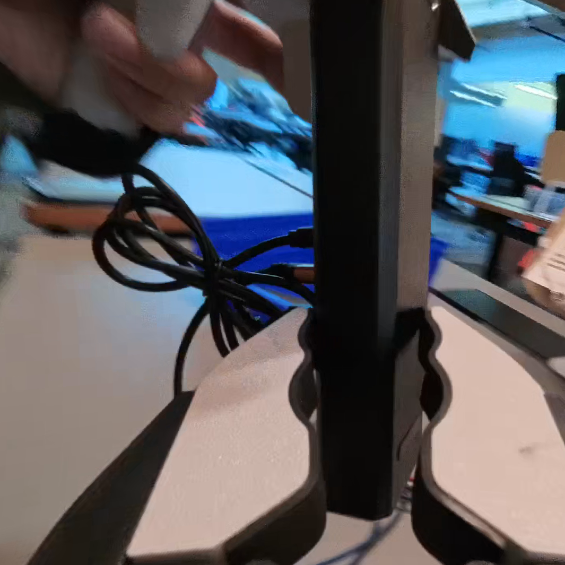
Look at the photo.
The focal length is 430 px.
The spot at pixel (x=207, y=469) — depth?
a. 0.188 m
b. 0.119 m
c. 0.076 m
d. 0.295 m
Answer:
c
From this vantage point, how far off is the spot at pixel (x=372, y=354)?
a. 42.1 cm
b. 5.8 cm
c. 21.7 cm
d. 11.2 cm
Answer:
d
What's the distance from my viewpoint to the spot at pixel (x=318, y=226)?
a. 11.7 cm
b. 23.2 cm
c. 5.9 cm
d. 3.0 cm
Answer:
a
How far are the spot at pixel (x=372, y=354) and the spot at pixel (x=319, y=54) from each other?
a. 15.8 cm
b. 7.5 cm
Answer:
b
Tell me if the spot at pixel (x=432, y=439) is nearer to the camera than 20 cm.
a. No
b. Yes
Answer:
b
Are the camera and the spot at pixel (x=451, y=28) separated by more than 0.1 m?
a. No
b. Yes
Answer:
b
